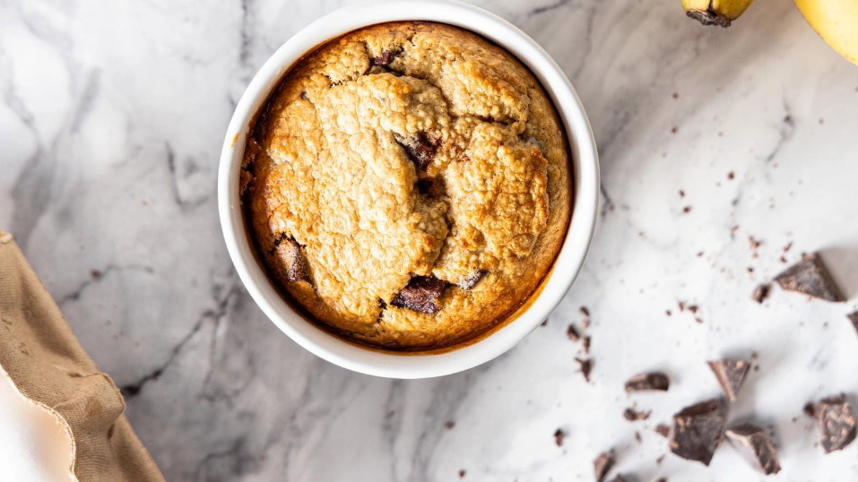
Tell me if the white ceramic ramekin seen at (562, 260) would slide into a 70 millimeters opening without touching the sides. Nope
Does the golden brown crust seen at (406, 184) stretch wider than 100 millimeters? Nope
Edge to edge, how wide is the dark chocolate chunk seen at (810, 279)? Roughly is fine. 13 millimeters
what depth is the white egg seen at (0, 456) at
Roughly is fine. 250 millimeters
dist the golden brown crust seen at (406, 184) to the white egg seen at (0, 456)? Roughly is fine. 130 millimeters
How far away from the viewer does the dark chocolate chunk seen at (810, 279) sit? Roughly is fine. 301 millimeters
